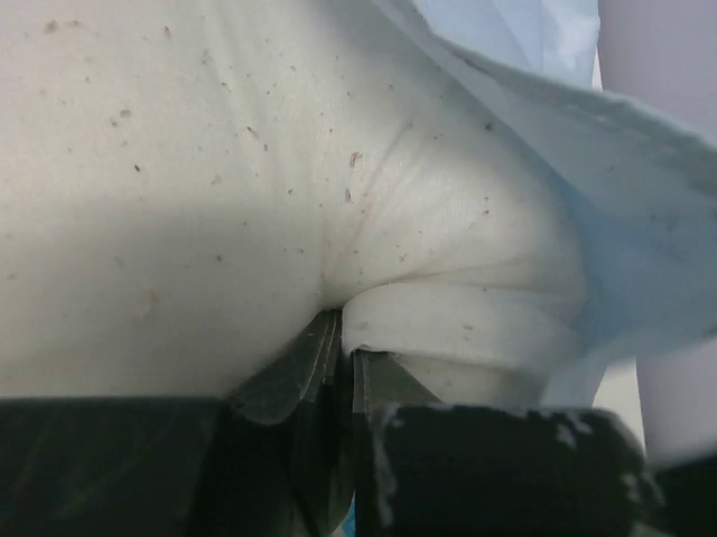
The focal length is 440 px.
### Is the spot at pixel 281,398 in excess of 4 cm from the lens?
Yes.

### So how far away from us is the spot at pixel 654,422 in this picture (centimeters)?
~51.6 cm.

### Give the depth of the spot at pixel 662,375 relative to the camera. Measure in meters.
~0.505 m.

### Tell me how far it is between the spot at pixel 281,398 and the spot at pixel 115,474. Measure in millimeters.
~47 mm.

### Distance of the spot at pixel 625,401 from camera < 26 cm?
No.

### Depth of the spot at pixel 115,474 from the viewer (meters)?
~0.031 m.

